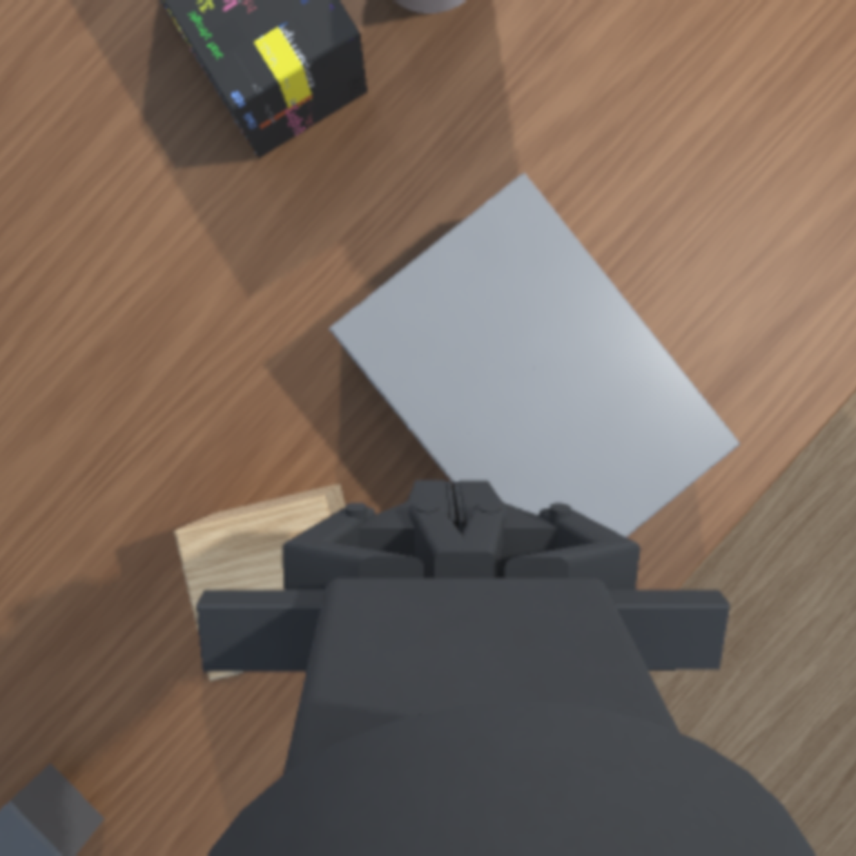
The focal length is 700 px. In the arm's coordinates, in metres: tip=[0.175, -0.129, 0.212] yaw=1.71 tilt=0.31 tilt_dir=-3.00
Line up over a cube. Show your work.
Cube: pixel (36, 821)
Where the gripper would land: (433, 482)
Error right in the picture: about -0.156 m
Error up in the picture: about -0.133 m
Picture right, in the arm's axes = (cos(yaw), sin(yaw)) = (cos(1.71), sin(1.71)) = (-0.139, 0.990)
Picture up, in the arm's axes = (-sin(yaw), cos(yaw)) = (-0.990, -0.139)
Move = error right * picture right + error up * picture up = -0.156 * (-0.139, 0.990) + (-0.133) * (-0.990, -0.139) = (0.153, -0.136) m
New position = tip + move = (0.175, -0.129) + (0.153, -0.136) = (0.328, -0.265) m
Distance to move = sqrt(0.153^2 + (-0.136)^2) = 0.205 m
Lined up to begin with (within 0.02 m)? 0.205 >= 0.02, so no
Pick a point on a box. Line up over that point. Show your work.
Box: pixel (533, 371)
Where the gripper would land: (433, 482)
Error right in the picture: about 0.036 m
Error up in the picture: about 0.045 m
Picture right, in the arm's axes = (cos(yaw), sin(yaw)) = (cos(1.71), sin(1.71)) = (-0.139, 0.990)
Picture up, in the arm's axes = (-sin(yaw), cos(yaw)) = (-0.990, -0.139)
Move = error right * picture right + error up * picture up = 0.036 * (-0.139, 0.990) + 0.045 * (-0.990, -0.139) = (-0.050, 0.029) m
New position = tip + move = (0.175, -0.129) + (-0.050, 0.029) = (0.125, -0.100) m
Distance to move = sqrt((-0.050)^2 + 0.029^2) = 0.058 m
Lined up to begin with (within 0.02 m)? 0.058 >= 0.02, so no
